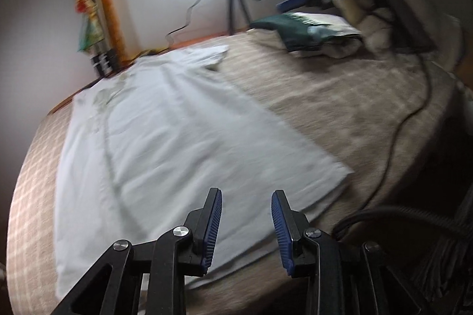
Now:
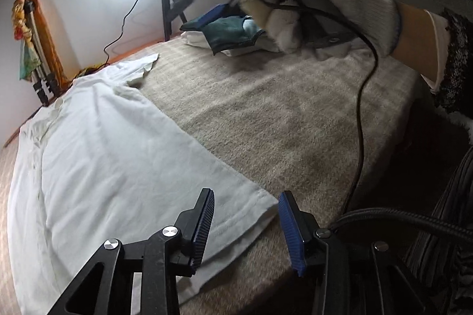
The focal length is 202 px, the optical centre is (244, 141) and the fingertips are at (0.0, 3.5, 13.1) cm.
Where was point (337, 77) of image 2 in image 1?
[388, 87]
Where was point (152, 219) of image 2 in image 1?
[251, 177]
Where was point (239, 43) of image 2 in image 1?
[309, 46]
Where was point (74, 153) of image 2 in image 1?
[150, 121]
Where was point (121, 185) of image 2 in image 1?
[215, 149]
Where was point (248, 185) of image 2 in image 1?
[330, 158]
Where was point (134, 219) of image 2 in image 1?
[230, 178]
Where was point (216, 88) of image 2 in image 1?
[291, 82]
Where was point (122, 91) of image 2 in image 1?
[200, 73]
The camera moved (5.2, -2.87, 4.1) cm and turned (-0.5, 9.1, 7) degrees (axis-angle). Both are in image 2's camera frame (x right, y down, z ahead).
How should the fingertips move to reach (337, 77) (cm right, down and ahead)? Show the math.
Same point in image 1: (388, 87)
Lens distortion: too large to triangulate
Depth by eye ≈ 28.4 cm
Right of the camera ≈ 14.8 cm
Down from the camera ≈ -10.1 cm
From the fingertips = (right, down, depth) − fingertips = (14.8, -10.1, 28.4) − (0.0, 3.5, 13.1) = (14.8, -13.6, 15.3) cm
Between the fingers? no
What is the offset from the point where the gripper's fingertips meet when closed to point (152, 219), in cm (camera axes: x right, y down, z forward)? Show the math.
Same point in image 1: (251, 177)
Lens distortion: too large to triangulate
Depth by eye ≈ 13.8 cm
Right of the camera ≈ -7.2 cm
Down from the camera ≈ 6.1 cm
From the fingertips = (right, down, depth) − fingertips = (-7.2, 6.1, 13.8) − (0.0, 3.5, 13.1) = (-7.2, 2.6, 0.7) cm
Between the fingers? no
